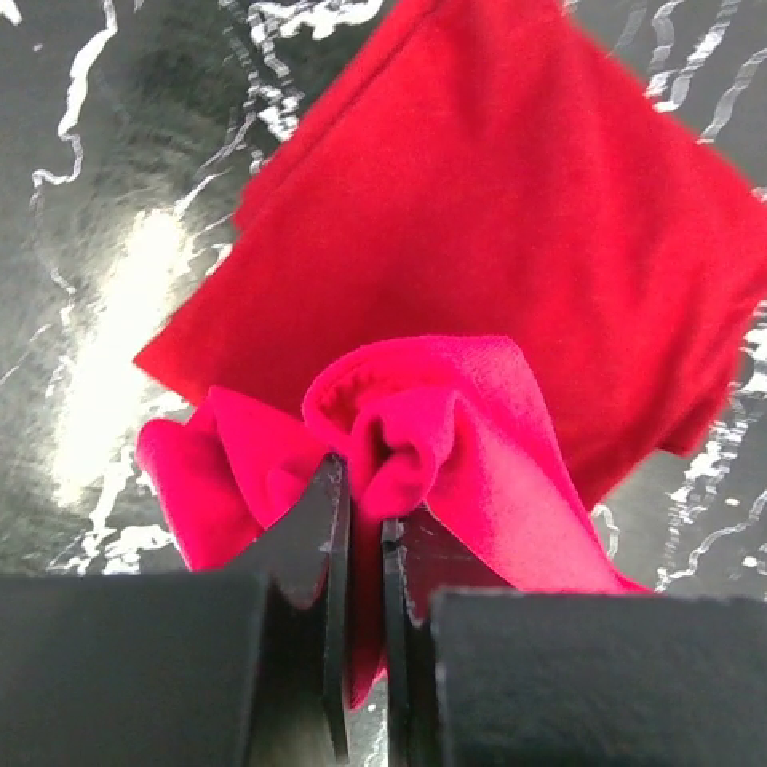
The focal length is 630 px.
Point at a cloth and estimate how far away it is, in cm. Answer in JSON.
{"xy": [484, 182], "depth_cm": 28.0}
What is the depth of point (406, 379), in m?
0.13
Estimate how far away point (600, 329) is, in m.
0.31
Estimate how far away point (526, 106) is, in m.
0.27
